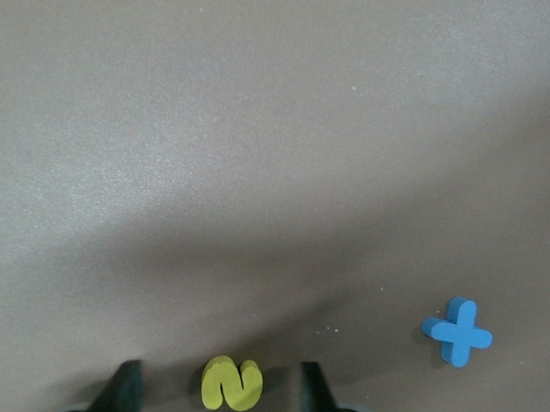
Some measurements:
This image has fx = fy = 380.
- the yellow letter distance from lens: 0.151m
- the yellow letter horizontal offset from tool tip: 0.010m to the right
